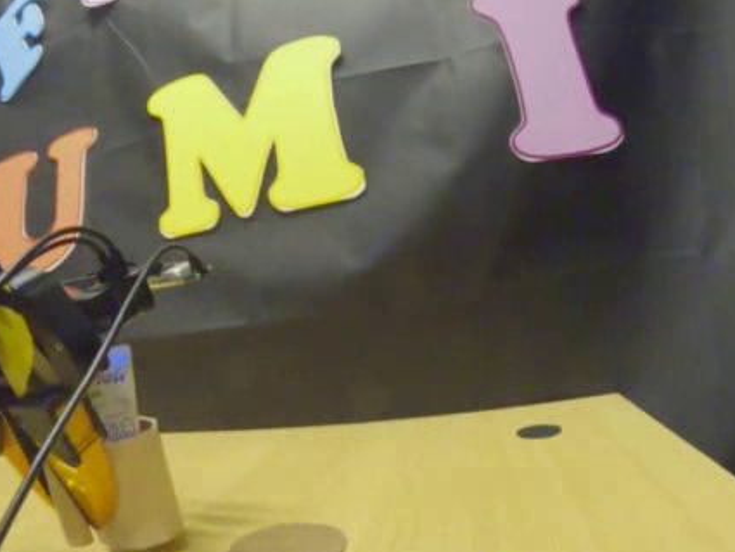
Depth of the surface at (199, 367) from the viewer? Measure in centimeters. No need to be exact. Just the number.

85

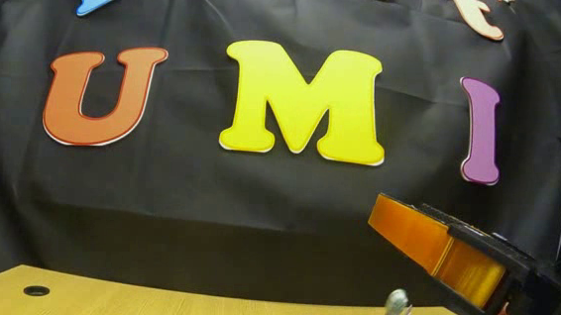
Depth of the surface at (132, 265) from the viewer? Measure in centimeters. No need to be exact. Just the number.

54

